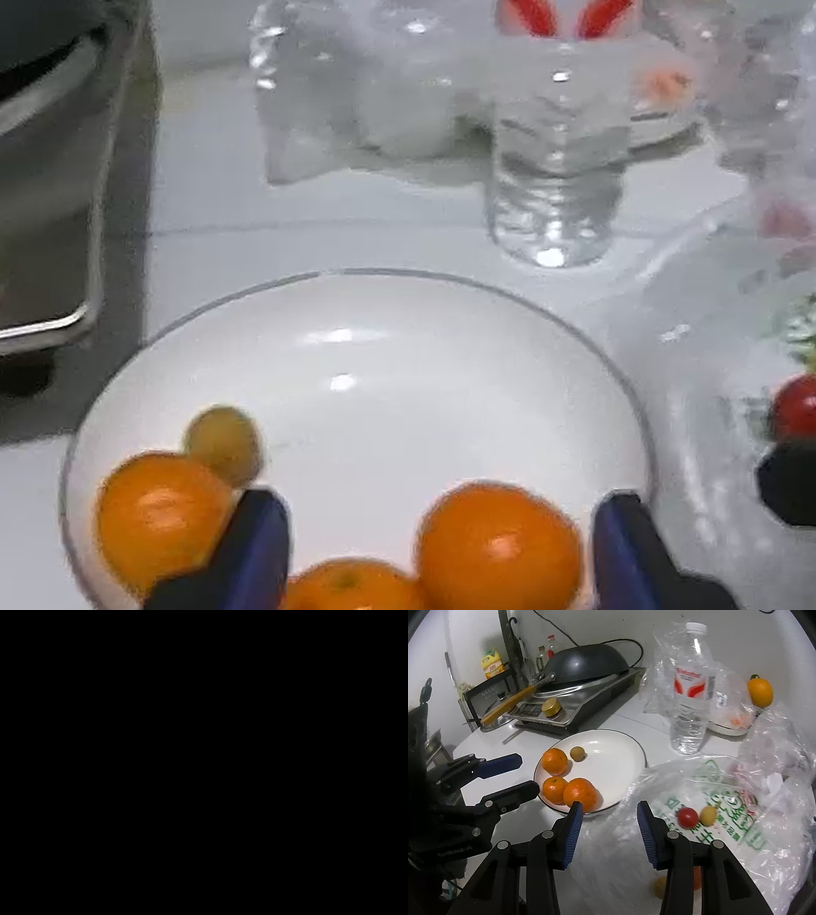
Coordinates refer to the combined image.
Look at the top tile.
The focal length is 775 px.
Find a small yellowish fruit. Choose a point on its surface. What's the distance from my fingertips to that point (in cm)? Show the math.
Where the fingertips would meet: at (431, 522), depth ≈ 13.1 cm
Small yellowish fruit: at (224, 441), depth ≈ 22.8 cm
Ahead = object depth − fingertip depth = 22.8 − 13.1 = 9.7 cm
Right of the fingertips ≈ -6.3 cm
Down from the fingertips ≈ 0.2 cm
Total distance = √(ahead² + right² + down²) = √(9.7² + (-6.3)² + 0.2²) = 11.6 cm
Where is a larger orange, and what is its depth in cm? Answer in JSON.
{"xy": [499, 547], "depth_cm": 17.3}
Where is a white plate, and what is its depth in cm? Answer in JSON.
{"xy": [415, 350], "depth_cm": 28.4}
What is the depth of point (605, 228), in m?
0.355
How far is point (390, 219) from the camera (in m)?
0.391
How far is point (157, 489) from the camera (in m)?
0.184
